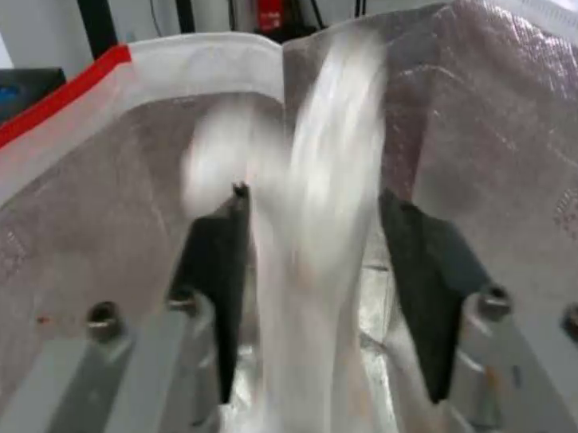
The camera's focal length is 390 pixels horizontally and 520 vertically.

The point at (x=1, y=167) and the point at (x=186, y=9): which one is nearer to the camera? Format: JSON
{"value": "point at (x=1, y=167)"}
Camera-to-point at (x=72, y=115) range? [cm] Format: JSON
{"value_cm": 20.5}
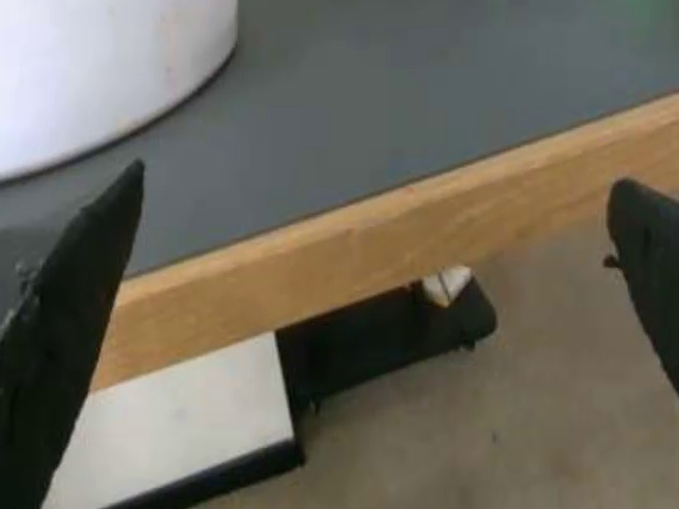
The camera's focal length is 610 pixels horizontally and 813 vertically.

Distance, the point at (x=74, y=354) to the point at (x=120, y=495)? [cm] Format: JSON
{"value_cm": 117.6}
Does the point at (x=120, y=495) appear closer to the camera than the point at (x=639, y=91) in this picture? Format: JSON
{"value": false}
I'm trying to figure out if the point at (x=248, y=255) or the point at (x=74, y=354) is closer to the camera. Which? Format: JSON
{"value": "point at (x=74, y=354)"}
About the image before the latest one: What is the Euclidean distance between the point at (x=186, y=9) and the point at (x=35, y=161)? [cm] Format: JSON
{"value_cm": 119.0}
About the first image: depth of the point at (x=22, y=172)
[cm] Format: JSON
{"value_cm": 19.2}
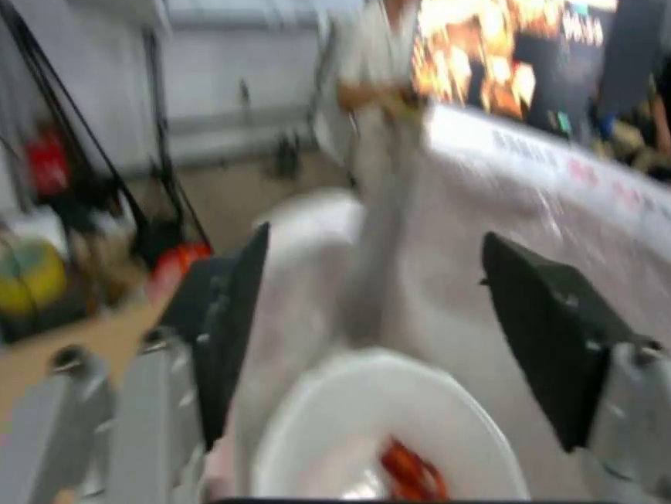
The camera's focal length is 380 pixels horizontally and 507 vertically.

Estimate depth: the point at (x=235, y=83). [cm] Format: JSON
{"value_cm": 321.9}
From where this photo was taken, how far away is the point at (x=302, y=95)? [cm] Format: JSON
{"value_cm": 360.8}
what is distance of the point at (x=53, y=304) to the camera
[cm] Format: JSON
{"value_cm": 79.0}
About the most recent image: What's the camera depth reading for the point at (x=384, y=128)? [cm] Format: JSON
{"value_cm": 188.1}
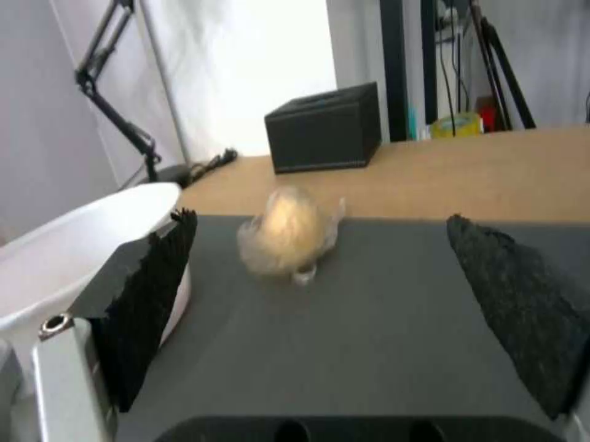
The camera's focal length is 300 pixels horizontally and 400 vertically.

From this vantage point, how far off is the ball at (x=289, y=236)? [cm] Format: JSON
{"value_cm": 32.8}
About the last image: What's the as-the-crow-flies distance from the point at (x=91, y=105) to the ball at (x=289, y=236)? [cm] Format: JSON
{"value_cm": 108.2}
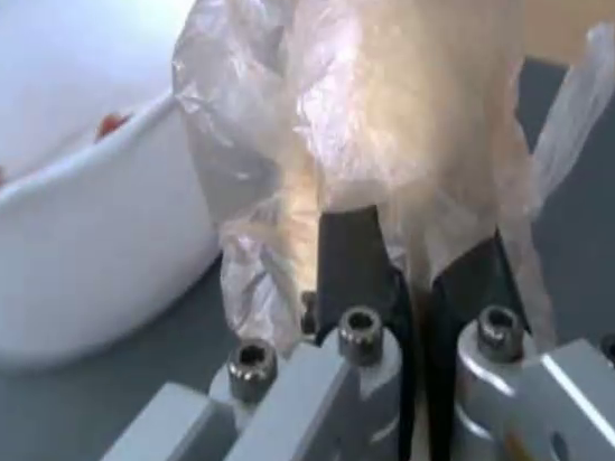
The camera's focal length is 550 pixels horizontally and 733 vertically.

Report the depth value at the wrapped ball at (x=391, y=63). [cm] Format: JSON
{"value_cm": 11.5}
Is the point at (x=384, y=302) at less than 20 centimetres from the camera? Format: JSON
{"value": true}
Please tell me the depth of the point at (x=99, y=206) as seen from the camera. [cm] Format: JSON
{"value_cm": 23.3}
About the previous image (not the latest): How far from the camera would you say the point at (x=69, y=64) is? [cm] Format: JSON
{"value_cm": 101.1}
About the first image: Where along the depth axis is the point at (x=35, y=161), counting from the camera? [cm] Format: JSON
{"value_cm": 19.6}
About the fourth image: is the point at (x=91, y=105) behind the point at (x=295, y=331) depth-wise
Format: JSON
{"value": true}
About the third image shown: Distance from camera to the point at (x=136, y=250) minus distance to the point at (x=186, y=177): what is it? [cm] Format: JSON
{"value_cm": -98.5}
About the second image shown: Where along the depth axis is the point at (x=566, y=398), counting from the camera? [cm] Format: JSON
{"value_cm": 121.3}
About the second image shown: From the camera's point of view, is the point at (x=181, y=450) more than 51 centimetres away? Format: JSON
{"value": true}
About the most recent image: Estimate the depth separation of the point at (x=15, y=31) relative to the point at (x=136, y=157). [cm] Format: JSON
{"value_cm": 14.9}
